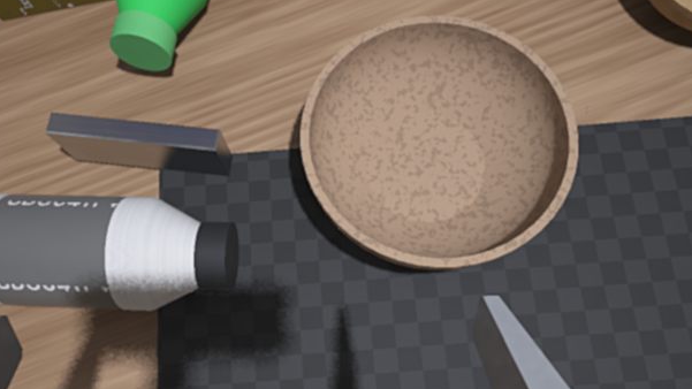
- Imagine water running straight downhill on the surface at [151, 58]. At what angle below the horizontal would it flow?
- 90°
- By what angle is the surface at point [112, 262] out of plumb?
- 67°
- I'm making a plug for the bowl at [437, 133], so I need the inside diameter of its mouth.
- 11.0 cm
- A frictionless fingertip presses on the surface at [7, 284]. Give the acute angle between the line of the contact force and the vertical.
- 49°
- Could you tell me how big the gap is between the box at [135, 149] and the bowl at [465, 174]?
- 3.8 cm
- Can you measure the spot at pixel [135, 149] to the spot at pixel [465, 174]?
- 15.8 cm
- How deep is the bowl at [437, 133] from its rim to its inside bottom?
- 3.5 cm
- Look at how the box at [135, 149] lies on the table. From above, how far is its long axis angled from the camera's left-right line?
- 7°
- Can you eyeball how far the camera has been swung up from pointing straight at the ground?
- 20°
